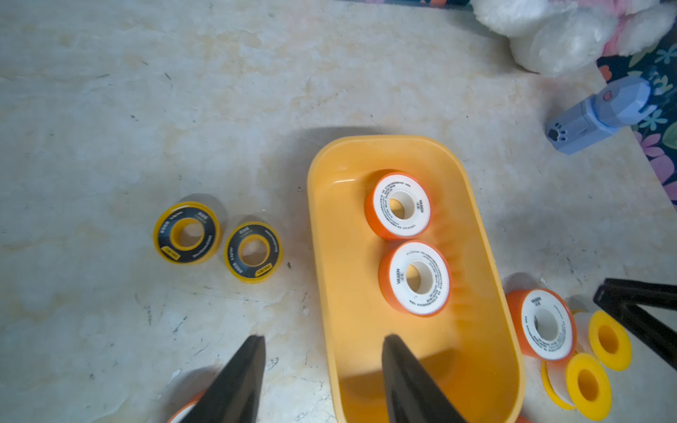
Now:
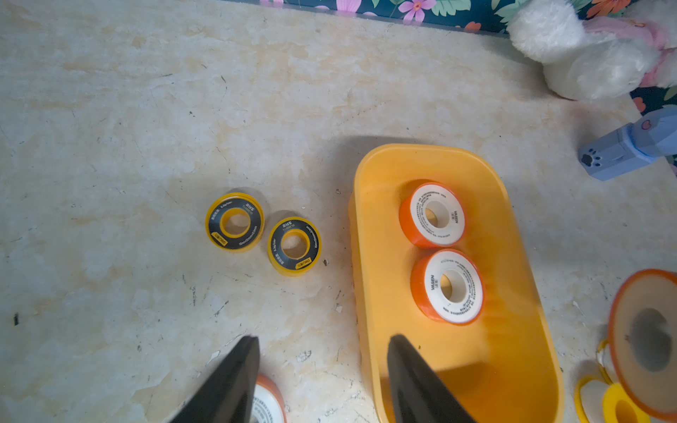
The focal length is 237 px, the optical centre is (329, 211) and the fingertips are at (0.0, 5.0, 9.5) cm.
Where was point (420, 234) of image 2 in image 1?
[385, 228]
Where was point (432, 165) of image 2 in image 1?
[394, 154]
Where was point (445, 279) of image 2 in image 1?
[413, 270]
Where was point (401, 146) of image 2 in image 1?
[358, 138]
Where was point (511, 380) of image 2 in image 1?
[478, 363]
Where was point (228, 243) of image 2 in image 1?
[181, 257]
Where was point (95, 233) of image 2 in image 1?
[32, 259]
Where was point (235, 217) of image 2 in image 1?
[188, 228]
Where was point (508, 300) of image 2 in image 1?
[475, 285]
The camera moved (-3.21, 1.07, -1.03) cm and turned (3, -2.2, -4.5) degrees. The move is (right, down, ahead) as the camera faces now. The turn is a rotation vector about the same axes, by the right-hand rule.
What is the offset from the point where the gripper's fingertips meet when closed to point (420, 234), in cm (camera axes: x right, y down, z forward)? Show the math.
In image 1: (385, 228)
Lens distortion: small
Corrected for the turn = (385, 228) rotated by (-3, 2.2, 4.5) degrees = (393, 246)
Disparity in x = 393 - 420 = -27 px
Pixels from centre = 393 - 329 = 64 px
Depth = (focal length * move right - pixels from centre * move ahead) / disparity = (237 * (-3.21) - 64 * (-1.03)) / (-27) = (-760.77 - (-65.92)) / (-27) = -694.85 / (-27) = 25.7 cm
Right of the camera ≈ 9.9 cm
Down from the camera ≈ 2.3 cm
Offset = (right, down, depth) - fingertips = (9.9, 2.3, 25.7) - (0.0, 5.0, 9.5) = (9.9, -2.7, 16.2) cm
Between the fingers? no
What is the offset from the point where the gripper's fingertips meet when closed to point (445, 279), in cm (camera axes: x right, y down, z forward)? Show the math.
In image 1: (413, 270)
Lens distortion: small
Corrected for the turn = (413, 270) rotated by (-3, 2.2, 4.5) degrees = (419, 291)
Disparity in x = 419 - 445 = -26 px
Pixels from centre = 419 - 329 = 90 px
Depth = (focal length * move right - pixels from centre * move ahead) / disparity = (237 * (-3.21) - 90 * (-1.03)) / (-26) = (-760.77 - (-92.7)) / (-26) = -668.07 / (-26) = 25.7 cm
Right of the camera ≈ 12.6 cm
Down from the camera ≈ 6.9 cm
Offset = (right, down, depth) - fingertips = (12.6, 6.9, 25.7) - (0.0, 5.0, 9.5) = (12.6, 1.9, 16.2) cm
Between the fingers? no
